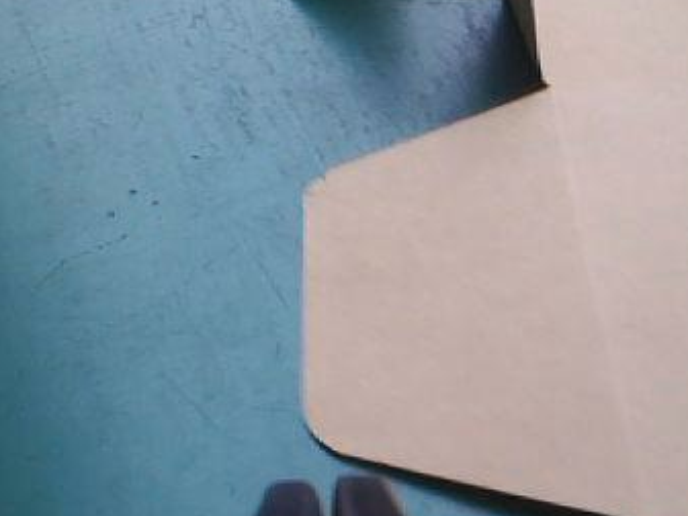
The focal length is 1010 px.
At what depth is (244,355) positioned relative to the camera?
0.335m

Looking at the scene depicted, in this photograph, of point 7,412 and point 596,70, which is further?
point 596,70

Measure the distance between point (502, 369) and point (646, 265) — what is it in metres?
0.070

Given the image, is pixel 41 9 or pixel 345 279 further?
pixel 41 9

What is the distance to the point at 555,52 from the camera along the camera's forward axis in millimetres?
442

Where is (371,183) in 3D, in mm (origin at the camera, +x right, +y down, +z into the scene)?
(11, -29, 389)

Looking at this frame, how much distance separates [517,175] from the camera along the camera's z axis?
38.9 cm

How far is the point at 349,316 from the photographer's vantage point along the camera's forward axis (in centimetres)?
34.3

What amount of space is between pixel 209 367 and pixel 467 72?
0.185m

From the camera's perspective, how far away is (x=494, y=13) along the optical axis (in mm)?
468

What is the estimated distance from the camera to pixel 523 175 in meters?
0.389

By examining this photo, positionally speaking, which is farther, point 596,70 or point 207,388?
point 596,70

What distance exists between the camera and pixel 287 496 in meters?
0.112

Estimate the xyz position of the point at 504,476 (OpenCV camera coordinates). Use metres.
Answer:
(0.047, 0.065, 0.299)

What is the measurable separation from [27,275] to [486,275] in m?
0.162

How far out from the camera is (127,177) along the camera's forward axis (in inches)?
15.42

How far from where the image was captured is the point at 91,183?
15.30 inches

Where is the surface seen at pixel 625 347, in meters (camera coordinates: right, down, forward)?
(0.091, 0.029, 0.331)

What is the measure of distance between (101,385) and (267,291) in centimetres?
6.6

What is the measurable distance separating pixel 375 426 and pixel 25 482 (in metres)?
0.107

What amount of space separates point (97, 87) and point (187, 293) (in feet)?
0.405
